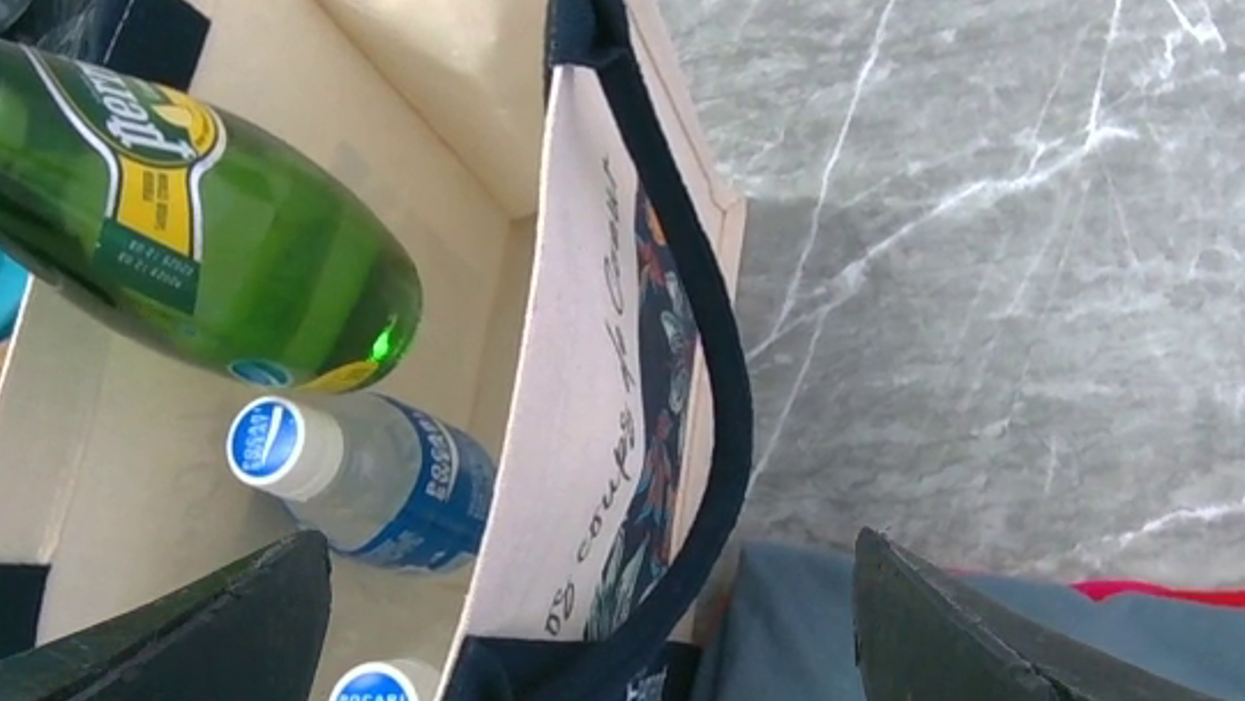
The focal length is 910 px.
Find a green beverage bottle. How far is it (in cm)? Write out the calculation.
Pixel: (208, 240)
Edges: (77, 303), (168, 91)
Span in the image = √((168 - 77)² + (303 - 91)²) = 231 px
Real span ≈ 5.1 cm
Distance from the camera = focal length · real span / span in the image = 910 · 5.1 / 231 = 20.1 cm
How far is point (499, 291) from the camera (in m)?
0.51
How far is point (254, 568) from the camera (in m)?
0.12
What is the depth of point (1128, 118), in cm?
44.0
